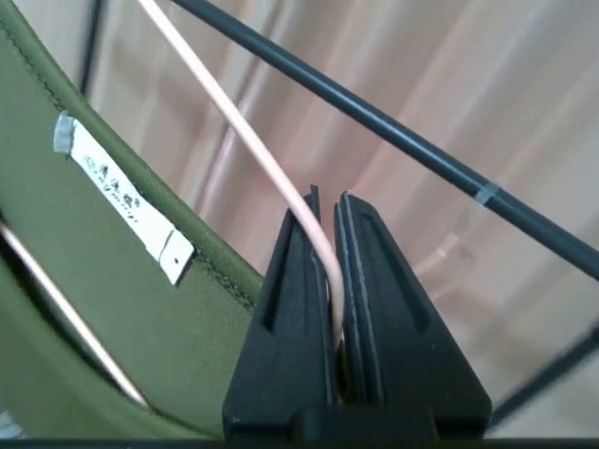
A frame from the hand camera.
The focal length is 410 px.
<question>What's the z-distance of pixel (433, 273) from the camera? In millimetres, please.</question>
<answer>Approximately 720mm</answer>
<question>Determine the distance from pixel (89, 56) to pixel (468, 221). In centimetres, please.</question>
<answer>Approximately 80.5cm</answer>
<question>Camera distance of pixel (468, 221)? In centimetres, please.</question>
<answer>Approximately 66.0cm</answer>
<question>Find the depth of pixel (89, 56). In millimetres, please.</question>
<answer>Approximately 822mm</answer>
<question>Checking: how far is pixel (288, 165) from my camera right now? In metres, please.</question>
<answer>Approximately 0.744m</answer>
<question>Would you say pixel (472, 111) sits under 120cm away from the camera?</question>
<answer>Yes</answer>
